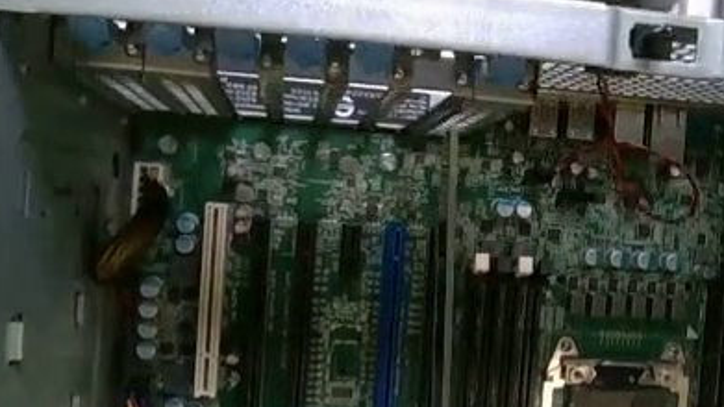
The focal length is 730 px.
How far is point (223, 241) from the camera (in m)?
0.324
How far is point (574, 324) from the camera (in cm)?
35.3
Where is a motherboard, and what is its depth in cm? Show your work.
Position in the image: (349, 287)
Opposite edges: (131, 323), (705, 305)
Apparent size = √((705 − 131)² + (323 − 305)²) = 574 px
Physical size ≈ 27.5 cm
Depth = focal length × physical size / apparent size = 730 × 27.5 / 574 = 35.0 cm
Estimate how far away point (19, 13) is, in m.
0.190
